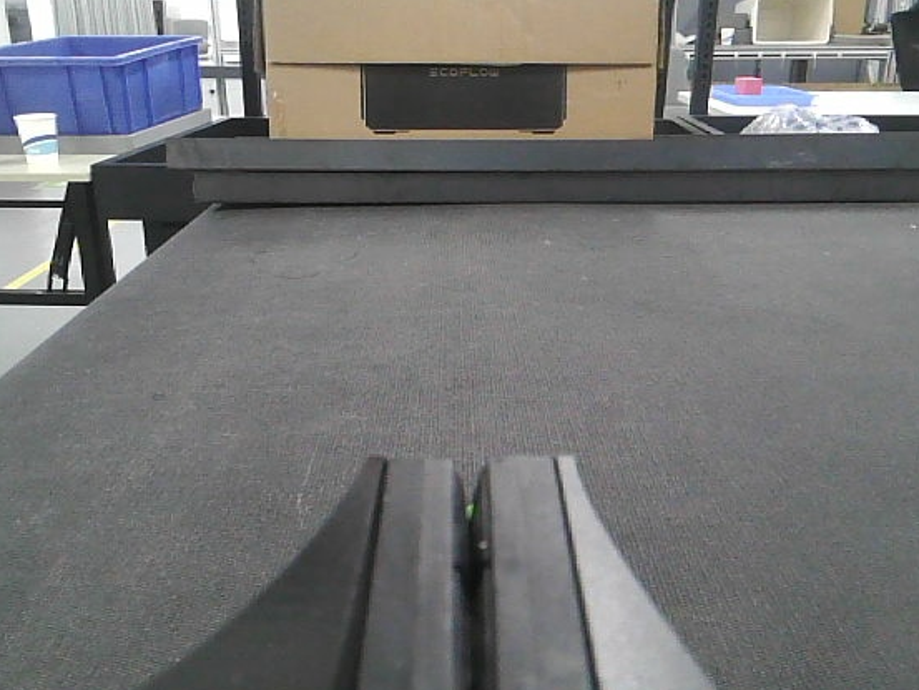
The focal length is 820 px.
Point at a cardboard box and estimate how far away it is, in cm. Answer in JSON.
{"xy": [391, 44], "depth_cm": 93.6}
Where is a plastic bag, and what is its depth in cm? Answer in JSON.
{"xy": [790, 118], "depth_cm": 169.4}
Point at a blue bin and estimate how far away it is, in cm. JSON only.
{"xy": [105, 85], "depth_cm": 148.0}
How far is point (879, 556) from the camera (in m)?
0.360
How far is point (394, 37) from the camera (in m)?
0.934
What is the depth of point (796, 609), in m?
0.328
